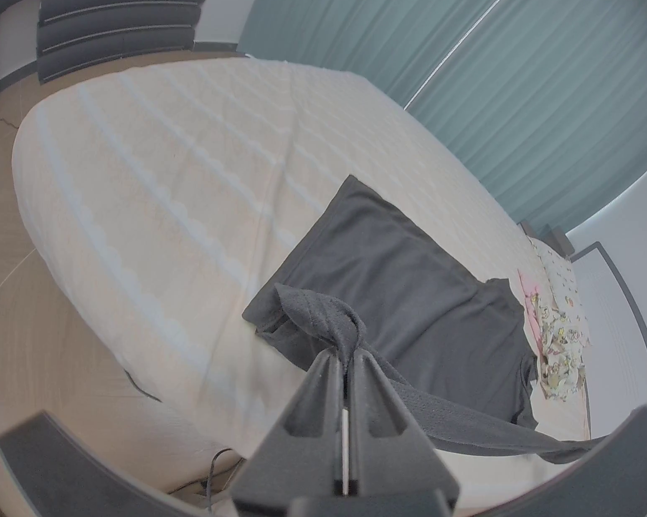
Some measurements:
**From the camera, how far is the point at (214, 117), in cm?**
about 28.0 cm

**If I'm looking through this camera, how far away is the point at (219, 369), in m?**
about 0.154 m

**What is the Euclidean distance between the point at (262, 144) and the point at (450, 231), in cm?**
about 43.8 cm

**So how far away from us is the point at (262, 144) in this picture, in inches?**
about 11.7 in

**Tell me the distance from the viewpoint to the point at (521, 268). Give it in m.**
about 0.672 m

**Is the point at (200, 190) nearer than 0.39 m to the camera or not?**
yes

